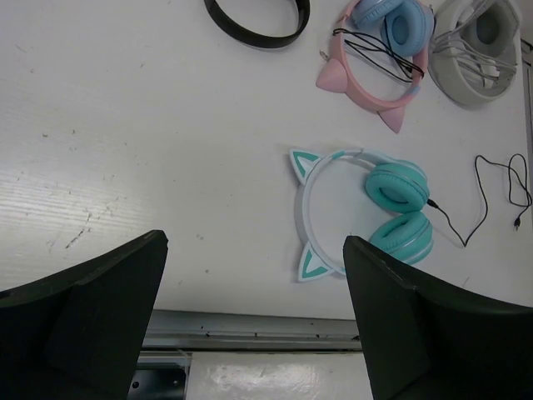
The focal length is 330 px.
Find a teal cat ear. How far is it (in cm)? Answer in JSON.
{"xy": [304, 160], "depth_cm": 43.4}
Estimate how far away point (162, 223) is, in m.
0.37
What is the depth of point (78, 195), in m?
0.33
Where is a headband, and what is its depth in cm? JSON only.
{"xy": [226, 24], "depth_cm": 42.3}
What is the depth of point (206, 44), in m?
0.42
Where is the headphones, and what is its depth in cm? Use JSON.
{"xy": [396, 182], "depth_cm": 44.2}
